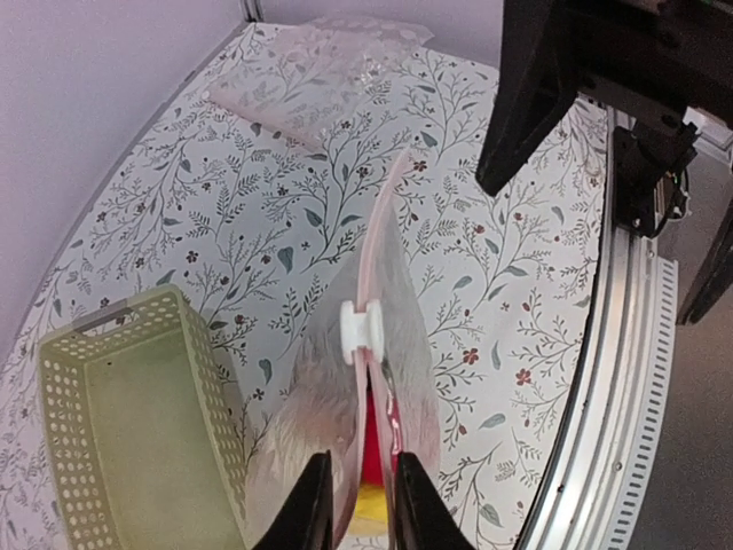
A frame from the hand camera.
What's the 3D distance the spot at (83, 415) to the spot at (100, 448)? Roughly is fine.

approx. 45 millimeters

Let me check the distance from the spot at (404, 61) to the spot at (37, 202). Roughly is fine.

approx. 623 millimeters

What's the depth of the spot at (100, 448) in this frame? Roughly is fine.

approx. 361 millimeters

